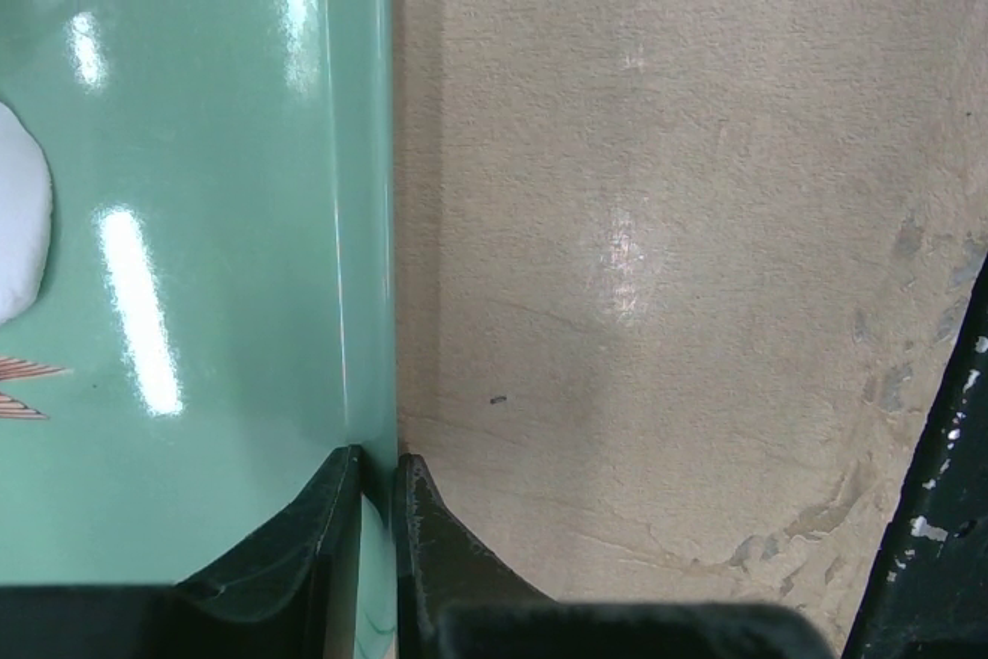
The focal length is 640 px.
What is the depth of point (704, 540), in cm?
16.9
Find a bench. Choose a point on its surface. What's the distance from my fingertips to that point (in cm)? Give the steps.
Where the fingertips would meet: pixel (380, 469), depth ≈ 14.8 cm
Bench: pixel (668, 299), depth ≈ 14.1 cm
Forward = object depth - fingertip depth = 14.1 - 14.8 = -0.7 cm
Right of the fingertips ≈ 6.4 cm
Down from the fingertips ≈ -3.9 cm
Straight-line distance = √(forward² + right² + down²) = √((-0.7)² + 6.4² + (-3.9)²) = 7.5 cm
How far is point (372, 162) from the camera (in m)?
0.126
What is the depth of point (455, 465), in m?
0.158
